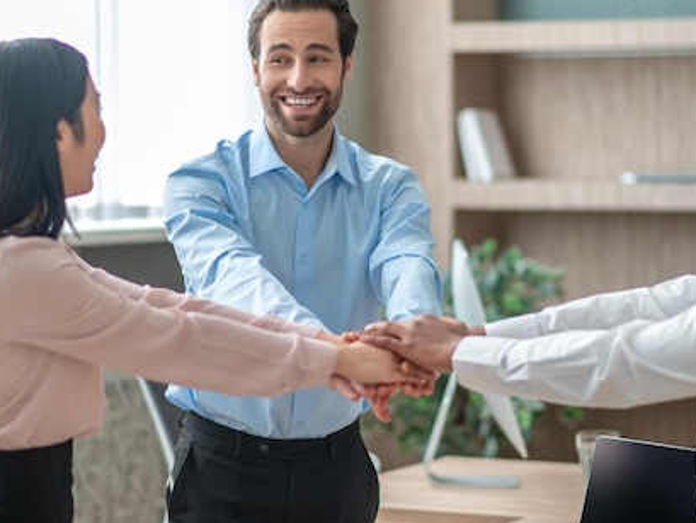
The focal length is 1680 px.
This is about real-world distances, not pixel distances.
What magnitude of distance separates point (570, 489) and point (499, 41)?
65.1 inches

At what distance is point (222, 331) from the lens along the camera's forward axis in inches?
94.8

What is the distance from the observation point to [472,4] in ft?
17.6

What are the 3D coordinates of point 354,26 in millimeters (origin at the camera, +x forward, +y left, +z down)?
(3177, -13, -444)

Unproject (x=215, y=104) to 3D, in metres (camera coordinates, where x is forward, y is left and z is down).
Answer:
(4.80, 0.38, -0.45)

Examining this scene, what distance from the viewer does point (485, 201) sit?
5.25 meters

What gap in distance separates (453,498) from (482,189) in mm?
1495

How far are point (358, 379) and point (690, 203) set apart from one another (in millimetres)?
2533

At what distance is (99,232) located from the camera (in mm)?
4298

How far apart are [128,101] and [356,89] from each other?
112 cm

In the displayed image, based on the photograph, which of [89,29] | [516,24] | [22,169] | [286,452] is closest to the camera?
[22,169]

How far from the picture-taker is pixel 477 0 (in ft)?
17.7

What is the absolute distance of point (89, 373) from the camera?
2234mm

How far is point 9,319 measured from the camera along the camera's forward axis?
213 centimetres

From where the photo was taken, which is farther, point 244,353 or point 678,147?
point 678,147

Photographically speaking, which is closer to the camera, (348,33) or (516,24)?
(348,33)

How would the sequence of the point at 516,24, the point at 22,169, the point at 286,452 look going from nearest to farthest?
the point at 22,169
the point at 286,452
the point at 516,24

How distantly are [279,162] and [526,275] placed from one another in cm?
191

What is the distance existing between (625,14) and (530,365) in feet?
10.4

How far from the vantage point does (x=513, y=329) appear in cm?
263

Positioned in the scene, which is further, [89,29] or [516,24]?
[516,24]

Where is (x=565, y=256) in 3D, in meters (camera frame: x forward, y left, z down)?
(5.43, -0.71, -0.02)

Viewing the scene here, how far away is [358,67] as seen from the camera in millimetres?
5435
